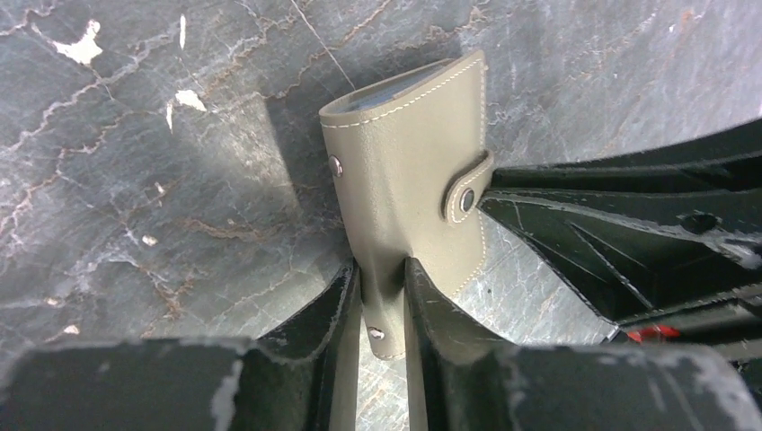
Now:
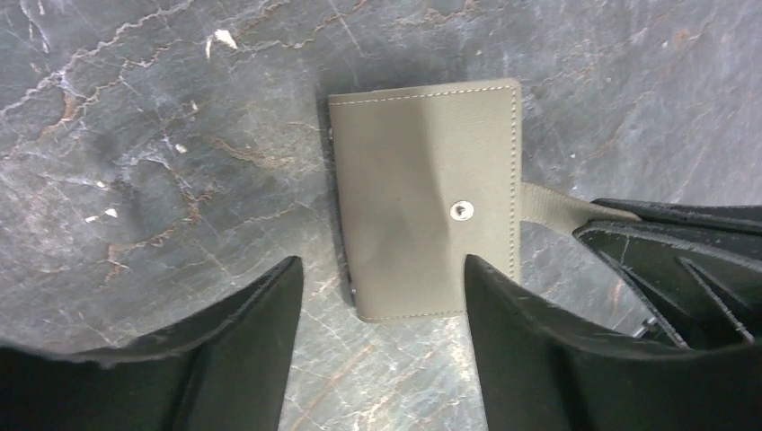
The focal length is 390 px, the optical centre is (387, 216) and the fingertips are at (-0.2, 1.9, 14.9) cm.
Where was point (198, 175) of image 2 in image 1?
[174, 266]
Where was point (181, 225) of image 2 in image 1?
[160, 324]
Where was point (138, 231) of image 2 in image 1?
[108, 343]
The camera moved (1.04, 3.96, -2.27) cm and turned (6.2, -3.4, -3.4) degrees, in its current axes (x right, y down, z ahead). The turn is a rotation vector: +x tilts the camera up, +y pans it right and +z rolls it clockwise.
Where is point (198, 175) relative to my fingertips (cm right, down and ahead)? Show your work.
In image 1: (174, 266)
Lens distortion: small
Without the rotation = (174, 266) rotated by (-6.2, 3.4, 3.4) degrees = (196, 295)
Parallax in y = 295 - 175 = 120 px
Pixels from centre = 295 - 216 = 79 px
Depth = (focal length * move down - pixels from centre * move ahead) / parallax = (390 * 3.96 - 79 * (-2.27)) / 120 = (1544.4 - (-179.33)) / 120 = 1723.73 / 120 = 14.4 cm
Right of the camera = (x - centre x) * depth / focal length = (198 - 387) * 14.4 / 390 = -7.0 cm
Down from the camera = (y - centre y) * depth / focal length = (175 - 216) * 14.4 / 390 = -1.5 cm
Offset = (right, down, depth) - fingertips = (-7.0, -1.5, 14.4) - (-0.2, 1.9, 14.9) = (-6.8, -3.4, -0.5) cm
Between the fingers? no
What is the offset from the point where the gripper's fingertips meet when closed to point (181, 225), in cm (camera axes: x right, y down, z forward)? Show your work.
In image 1: (160, 324)
Lens distortion: small
Without the rotation = (160, 324) rotated by (-6.2, 3.4, 3.4) degrees = (176, 353)
Parallax in y = 353 - 225 = 128 px
Pixels from centre = 353 - 216 = 137 px
Depth = (focal length * move down - pixels from centre * move ahead) / parallax = (390 * 3.96 - 137 * (-2.27)) / 128 = (1544.4 - (-310.99)) / 128 = 1855.39 / 128 = 14.5 cm
Right of the camera = (x - centre x) * depth / focal length = (181 - 387) * 14.5 / 390 = -7.7 cm
Down from the camera = (y - centre y) * depth / focal length = (225 - 216) * 14.5 / 390 = 0.3 cm
Offset = (right, down, depth) - fingertips = (-7.7, 0.3, 14.5) - (-0.2, 1.9, 14.9) = (-7.5, -1.6, -0.4) cm
Between the fingers? no
